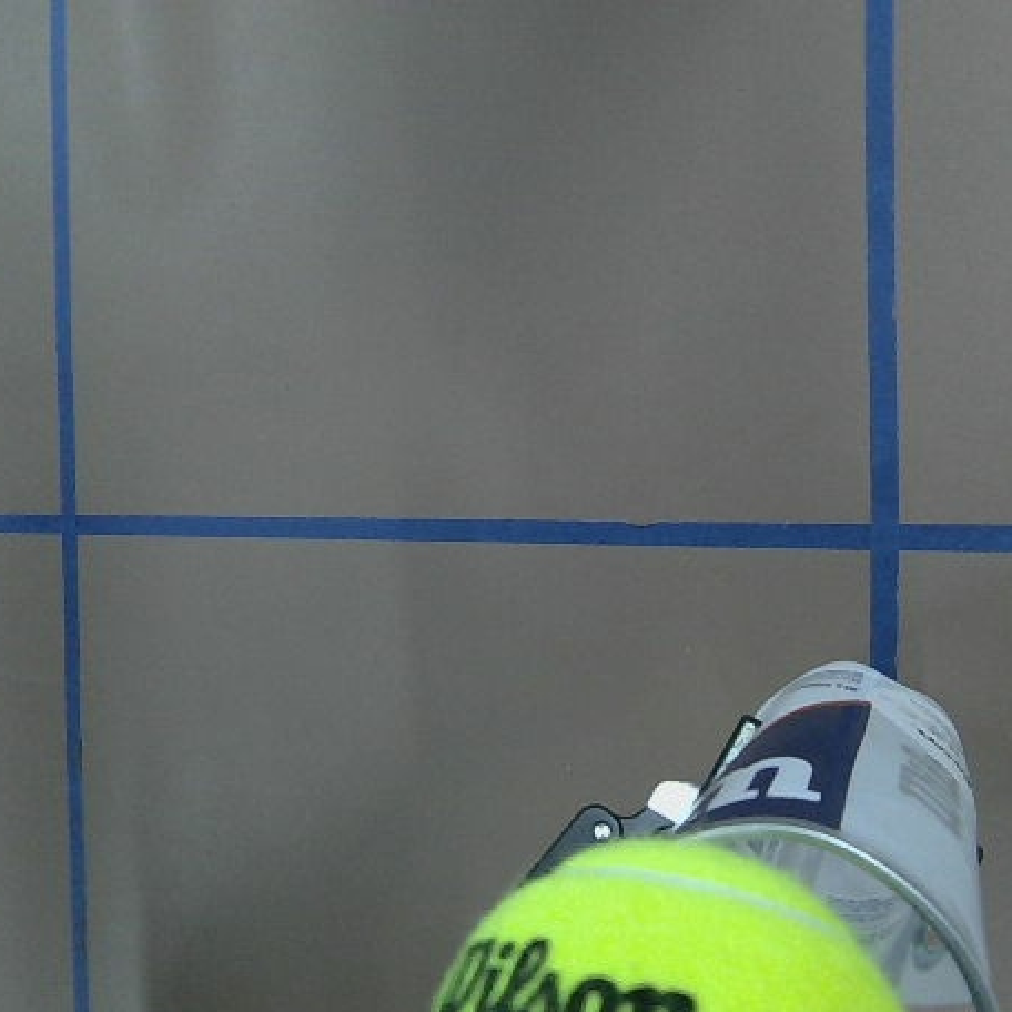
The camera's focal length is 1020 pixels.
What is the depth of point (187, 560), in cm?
49.4
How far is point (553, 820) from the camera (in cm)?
43.4
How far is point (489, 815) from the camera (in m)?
0.444
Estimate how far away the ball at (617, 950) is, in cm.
12.0
